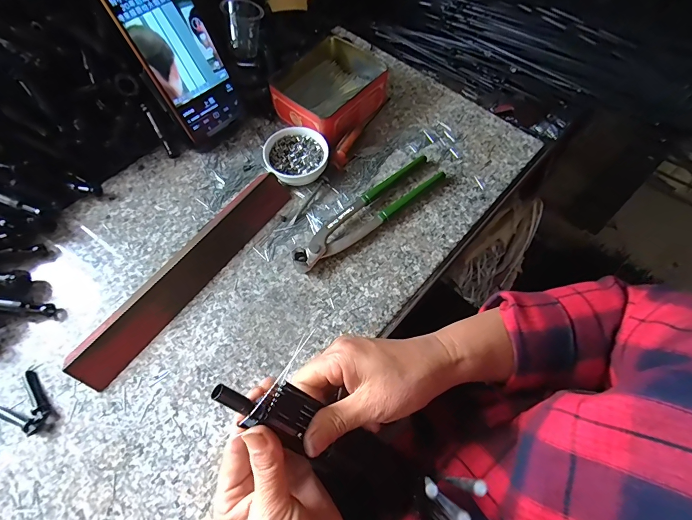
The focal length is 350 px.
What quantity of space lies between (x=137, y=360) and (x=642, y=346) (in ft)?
1.358

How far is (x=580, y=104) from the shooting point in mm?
445

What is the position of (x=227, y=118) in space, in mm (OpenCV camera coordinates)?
(-142, -169, 423)

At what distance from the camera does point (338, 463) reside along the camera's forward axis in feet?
1.462

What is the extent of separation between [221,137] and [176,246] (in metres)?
0.156

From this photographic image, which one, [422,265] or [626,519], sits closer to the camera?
[626,519]

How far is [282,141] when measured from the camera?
0.416 meters

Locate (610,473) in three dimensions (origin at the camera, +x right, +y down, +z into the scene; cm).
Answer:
(14.6, 11.8, 19.5)

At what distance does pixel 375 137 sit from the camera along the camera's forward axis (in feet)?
1.465

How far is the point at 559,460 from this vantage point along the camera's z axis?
0.213 metres

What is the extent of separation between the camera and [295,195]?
0.406 m

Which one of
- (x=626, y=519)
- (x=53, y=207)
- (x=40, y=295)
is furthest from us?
(x=53, y=207)

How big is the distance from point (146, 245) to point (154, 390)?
15.3 cm

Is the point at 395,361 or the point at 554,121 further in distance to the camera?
the point at 554,121

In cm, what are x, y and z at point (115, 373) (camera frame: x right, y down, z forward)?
(-21.0, 10.3, 32.1)

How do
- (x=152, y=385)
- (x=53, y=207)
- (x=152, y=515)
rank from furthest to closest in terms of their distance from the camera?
1. (x=53, y=207)
2. (x=152, y=385)
3. (x=152, y=515)

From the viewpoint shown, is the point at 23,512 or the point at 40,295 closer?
the point at 23,512

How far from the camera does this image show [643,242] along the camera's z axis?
1260 millimetres

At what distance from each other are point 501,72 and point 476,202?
0.218m

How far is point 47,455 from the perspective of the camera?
0.294m

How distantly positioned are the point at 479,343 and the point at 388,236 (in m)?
0.153

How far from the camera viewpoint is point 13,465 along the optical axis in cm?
29.1

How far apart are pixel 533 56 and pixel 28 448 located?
2.281ft
